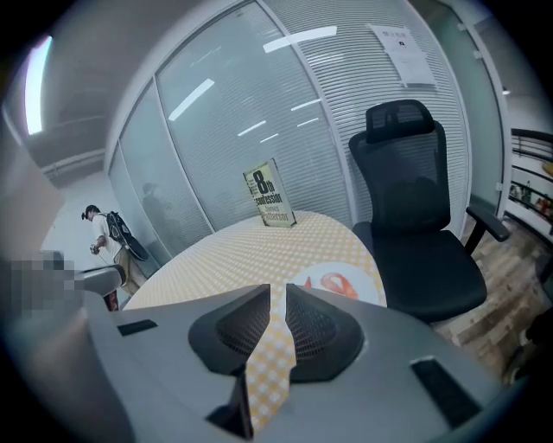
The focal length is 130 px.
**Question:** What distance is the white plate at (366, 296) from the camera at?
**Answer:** Approx. 6.0 in

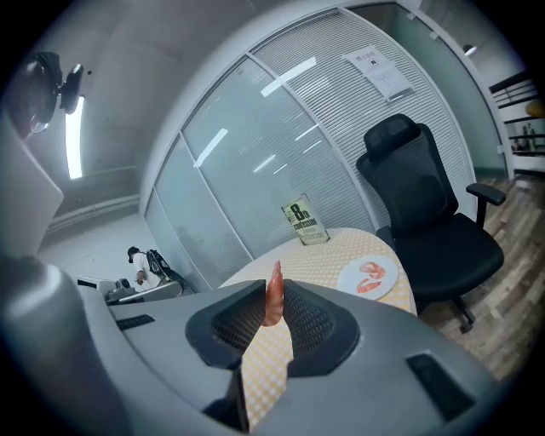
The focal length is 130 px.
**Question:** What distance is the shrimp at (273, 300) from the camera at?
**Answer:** Approx. 4.1 in

